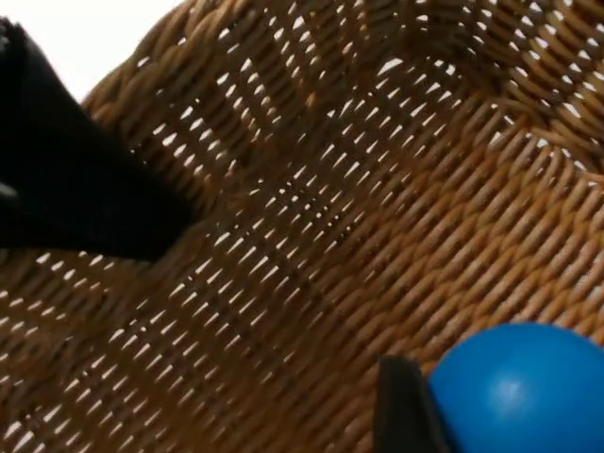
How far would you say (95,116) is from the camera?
0.162 metres

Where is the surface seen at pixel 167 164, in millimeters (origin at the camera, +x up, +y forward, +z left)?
(25, 184, 43)

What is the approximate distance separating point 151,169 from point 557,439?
13.4 cm

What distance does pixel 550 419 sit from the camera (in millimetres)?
99

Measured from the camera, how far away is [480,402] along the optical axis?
10.3 cm

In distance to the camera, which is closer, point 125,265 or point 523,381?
point 523,381

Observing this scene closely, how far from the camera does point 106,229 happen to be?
0.531 feet

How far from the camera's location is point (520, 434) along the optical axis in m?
0.099

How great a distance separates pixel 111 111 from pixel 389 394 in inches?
4.48

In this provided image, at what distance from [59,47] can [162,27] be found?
0.701 ft

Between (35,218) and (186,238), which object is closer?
(35,218)

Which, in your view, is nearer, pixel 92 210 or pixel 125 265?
pixel 92 210

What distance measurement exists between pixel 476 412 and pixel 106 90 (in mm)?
127

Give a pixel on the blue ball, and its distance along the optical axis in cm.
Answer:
(519,387), 10.2 cm

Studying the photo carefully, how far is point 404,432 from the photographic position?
86 mm

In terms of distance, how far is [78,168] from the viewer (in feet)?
0.493

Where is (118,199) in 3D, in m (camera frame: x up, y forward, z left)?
(0.012, 0.162, 0.051)

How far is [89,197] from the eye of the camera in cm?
15.6
